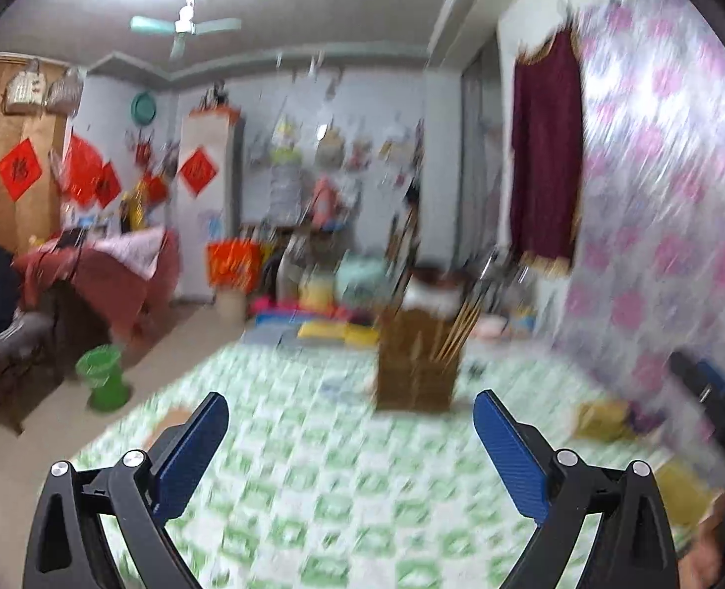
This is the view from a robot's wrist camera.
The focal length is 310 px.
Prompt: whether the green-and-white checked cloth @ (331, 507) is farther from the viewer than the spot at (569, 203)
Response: no

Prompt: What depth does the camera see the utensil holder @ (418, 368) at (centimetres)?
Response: Estimated at 49.8 cm.

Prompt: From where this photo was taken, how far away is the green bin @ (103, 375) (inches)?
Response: Roughly 38.8 in.

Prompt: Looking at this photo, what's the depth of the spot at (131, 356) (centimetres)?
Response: Roughly 152.7 cm.

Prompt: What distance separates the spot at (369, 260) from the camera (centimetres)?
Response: Depth: 117.9 cm.

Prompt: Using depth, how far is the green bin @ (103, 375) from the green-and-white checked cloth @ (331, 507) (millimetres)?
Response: The distance is about 1344 mm.

